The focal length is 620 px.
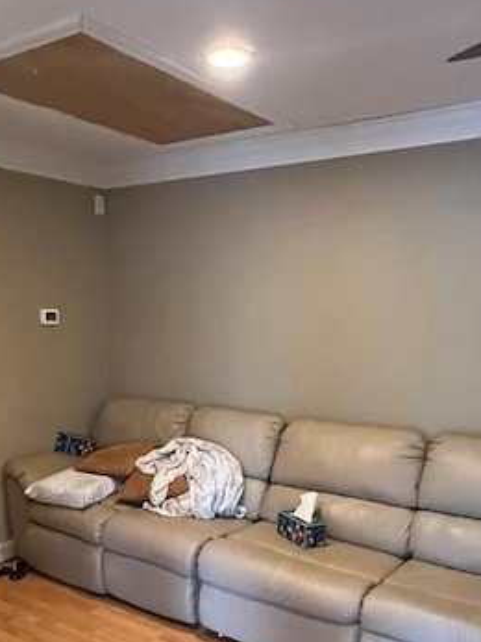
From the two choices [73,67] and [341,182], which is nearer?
[73,67]

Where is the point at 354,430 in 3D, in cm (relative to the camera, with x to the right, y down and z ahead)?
(57, 59, 320)

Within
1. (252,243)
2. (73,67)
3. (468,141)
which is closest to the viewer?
(73,67)

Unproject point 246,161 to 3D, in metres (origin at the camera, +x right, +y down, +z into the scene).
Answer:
(0.01, -0.88, 3.78)

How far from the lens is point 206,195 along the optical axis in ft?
13.0

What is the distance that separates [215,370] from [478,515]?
1753 millimetres

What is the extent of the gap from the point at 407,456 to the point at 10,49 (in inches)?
94.7

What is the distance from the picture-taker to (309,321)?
356 centimetres

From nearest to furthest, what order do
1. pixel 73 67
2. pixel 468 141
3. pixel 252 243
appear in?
pixel 73 67
pixel 468 141
pixel 252 243

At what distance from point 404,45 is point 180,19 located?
0.80m

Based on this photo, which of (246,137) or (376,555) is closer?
(376,555)

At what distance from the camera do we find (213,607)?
2732 millimetres

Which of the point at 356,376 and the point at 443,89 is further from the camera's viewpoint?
the point at 356,376

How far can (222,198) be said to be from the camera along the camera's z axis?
390 centimetres

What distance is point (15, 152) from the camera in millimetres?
3670

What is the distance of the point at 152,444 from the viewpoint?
3654mm

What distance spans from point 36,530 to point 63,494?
1.13 feet

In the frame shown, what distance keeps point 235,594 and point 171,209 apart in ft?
8.05

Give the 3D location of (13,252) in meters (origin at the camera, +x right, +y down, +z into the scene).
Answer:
(-1.39, -0.38, 3.71)

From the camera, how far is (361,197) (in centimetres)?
345

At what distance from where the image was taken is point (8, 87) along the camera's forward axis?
8.79 feet

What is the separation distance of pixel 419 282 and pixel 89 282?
2169 millimetres

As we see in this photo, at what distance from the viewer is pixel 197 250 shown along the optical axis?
13.1 feet
